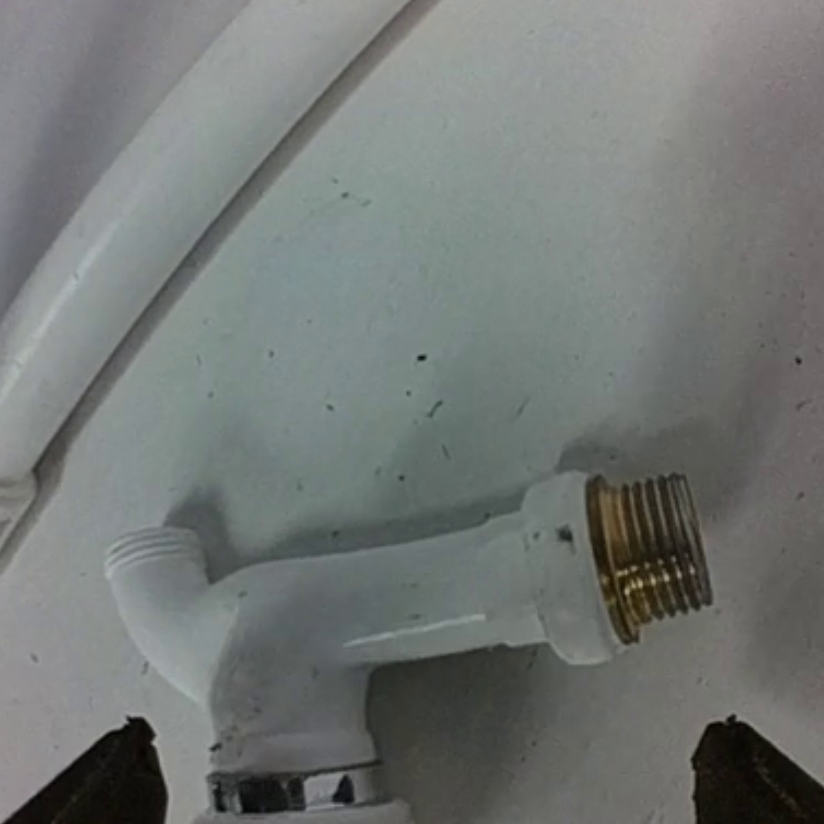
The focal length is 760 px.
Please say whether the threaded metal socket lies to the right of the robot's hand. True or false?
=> true
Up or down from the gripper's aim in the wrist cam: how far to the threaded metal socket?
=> Moving 26 millimetres up aligns it.
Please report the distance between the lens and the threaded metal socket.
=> Roughly 100 millimetres from the viewpoint.
